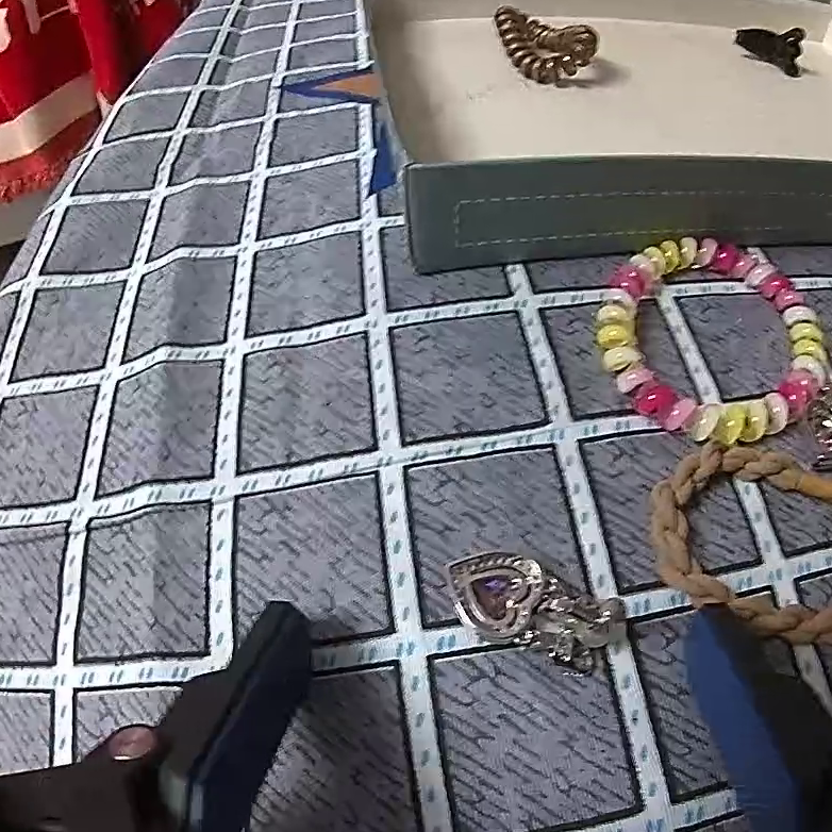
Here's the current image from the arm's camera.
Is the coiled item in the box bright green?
No, it's brown or bronze.
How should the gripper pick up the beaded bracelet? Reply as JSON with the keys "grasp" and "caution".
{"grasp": "Close the jaws gently across a few beads on one side of the loop", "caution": "Lift slowly so the string is not stretched or snagged"}
At what distance from the camera does the grey checked cloth at (233,373) appear?
Roughly 15.9cm from the viewpoint.
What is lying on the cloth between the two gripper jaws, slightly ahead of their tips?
It is a silver-coloured piece of jewellery with a heart-shaped part set with a purple stone.
Quick check: width of the silver heart pendant at (527,608)?
1.6cm wide.
